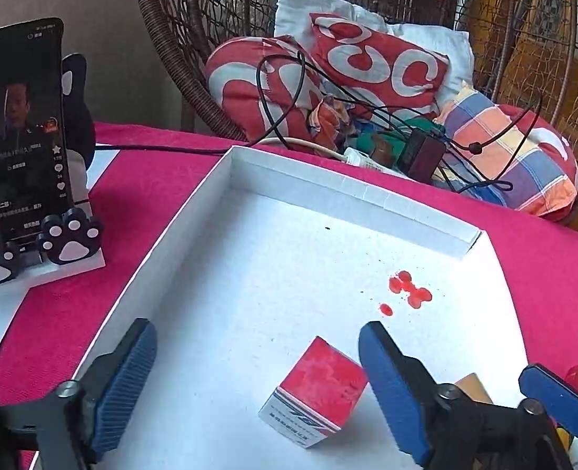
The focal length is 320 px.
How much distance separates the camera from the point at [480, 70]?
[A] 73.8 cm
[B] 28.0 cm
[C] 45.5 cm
A
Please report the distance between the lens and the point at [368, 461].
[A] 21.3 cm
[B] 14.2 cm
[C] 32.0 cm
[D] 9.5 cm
B
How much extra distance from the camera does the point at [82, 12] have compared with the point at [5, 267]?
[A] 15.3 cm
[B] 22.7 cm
B
